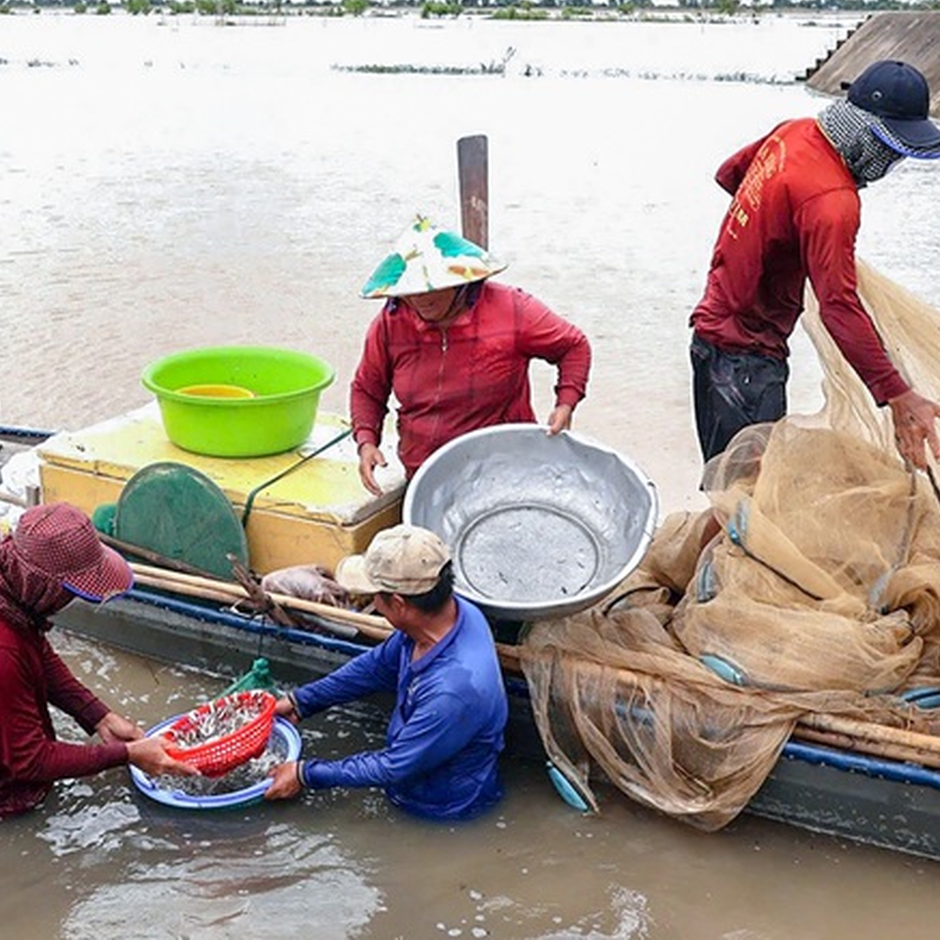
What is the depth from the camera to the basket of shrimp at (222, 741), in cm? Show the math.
Edges: (168, 755), (277, 701)
Real size across the view ~ 41.0 cm
Apparent size = sqrt((277 - 168)**2 + (755 - 701)**2) = 122 px
Focal length ~ 1200 px
Distance from the camera = focal length * real size / apparent size = 1200 * 41.0 / 122 = 403.3 cm
